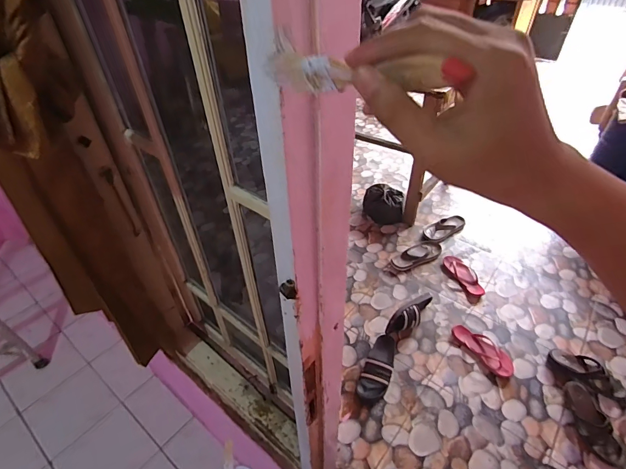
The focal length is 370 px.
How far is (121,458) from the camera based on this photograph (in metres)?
1.474

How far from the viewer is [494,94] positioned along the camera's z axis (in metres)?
0.179

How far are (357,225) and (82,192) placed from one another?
137.1cm

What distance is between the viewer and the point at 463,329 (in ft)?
4.775

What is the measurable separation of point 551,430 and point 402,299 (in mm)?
652

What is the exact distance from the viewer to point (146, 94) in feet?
2.113

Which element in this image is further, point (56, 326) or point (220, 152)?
point (56, 326)

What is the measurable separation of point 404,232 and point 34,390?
1.933m

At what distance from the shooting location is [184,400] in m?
1.674

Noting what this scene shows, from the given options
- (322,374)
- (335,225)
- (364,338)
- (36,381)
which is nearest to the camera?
(335,225)

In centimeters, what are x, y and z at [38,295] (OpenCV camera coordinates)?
(-156.3, 34.8, 211.2)

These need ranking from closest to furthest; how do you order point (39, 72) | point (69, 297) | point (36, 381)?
point (39, 72)
point (69, 297)
point (36, 381)

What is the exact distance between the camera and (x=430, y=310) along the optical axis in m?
1.534

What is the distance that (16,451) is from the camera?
1.527 metres

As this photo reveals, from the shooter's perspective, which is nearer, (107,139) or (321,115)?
(321,115)

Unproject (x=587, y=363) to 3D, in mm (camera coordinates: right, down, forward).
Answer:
(1010, 476, 1319)

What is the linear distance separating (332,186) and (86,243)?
0.676 metres

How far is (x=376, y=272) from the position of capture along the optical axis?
1.737 metres

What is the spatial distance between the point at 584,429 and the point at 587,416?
0.046 meters

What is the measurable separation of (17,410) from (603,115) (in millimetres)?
3309

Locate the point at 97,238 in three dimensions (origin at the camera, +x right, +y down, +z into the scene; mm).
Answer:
(-483, 10, 830)

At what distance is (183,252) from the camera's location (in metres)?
1.046

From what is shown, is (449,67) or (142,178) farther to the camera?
(142,178)
